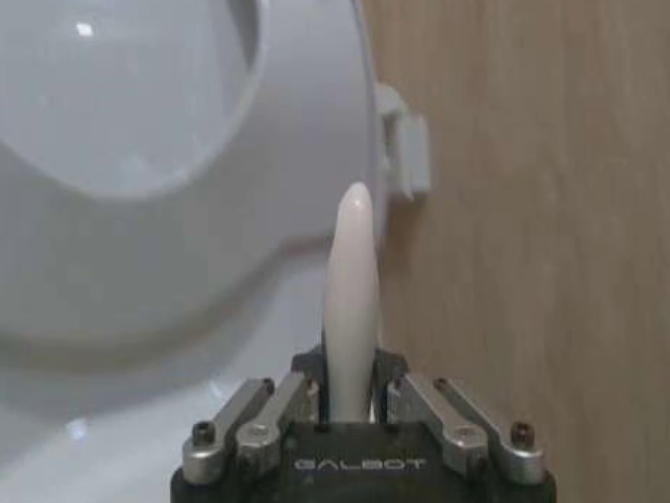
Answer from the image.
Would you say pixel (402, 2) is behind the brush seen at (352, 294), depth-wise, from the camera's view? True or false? True
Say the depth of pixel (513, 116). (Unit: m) 0.624 metres
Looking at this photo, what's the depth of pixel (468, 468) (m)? 0.121 metres
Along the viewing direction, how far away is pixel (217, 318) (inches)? 13.9 inches
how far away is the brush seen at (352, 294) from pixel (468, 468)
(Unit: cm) 7.1 centimetres
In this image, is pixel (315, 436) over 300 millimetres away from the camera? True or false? False
